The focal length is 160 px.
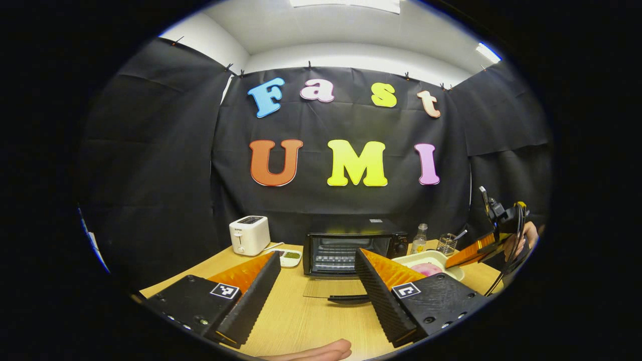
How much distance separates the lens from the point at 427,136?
0.84m

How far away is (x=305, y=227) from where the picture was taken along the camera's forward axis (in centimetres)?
86.6

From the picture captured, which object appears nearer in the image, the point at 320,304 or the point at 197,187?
the point at 320,304

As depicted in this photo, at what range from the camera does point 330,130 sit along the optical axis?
2.919 feet

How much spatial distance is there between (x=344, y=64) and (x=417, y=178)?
3.671 ft

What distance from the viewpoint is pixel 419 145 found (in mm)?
840

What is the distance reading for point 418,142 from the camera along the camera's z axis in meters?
0.85

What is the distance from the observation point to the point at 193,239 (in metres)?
0.64

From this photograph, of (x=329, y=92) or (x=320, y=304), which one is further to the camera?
(x=329, y=92)

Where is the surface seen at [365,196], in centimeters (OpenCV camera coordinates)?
(26.0, 8.1, 86.5)

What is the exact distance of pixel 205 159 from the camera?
0.76 meters

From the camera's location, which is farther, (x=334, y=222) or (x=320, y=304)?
(x=334, y=222)

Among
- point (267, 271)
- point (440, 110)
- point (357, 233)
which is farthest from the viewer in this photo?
point (440, 110)

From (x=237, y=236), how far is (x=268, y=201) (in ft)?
1.11

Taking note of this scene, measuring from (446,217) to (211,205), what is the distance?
1525 mm

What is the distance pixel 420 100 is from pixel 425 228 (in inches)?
39.53

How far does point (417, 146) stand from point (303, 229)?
2.941 feet

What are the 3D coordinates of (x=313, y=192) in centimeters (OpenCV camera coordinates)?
(-3.0, 5.5, 87.9)

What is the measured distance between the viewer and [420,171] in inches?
33.18

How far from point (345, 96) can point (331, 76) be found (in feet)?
0.77

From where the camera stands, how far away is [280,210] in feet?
2.86

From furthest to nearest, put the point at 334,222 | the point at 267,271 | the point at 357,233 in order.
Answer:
the point at 334,222
the point at 357,233
the point at 267,271

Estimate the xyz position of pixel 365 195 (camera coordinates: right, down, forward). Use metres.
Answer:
(0.260, 0.071, 0.866)
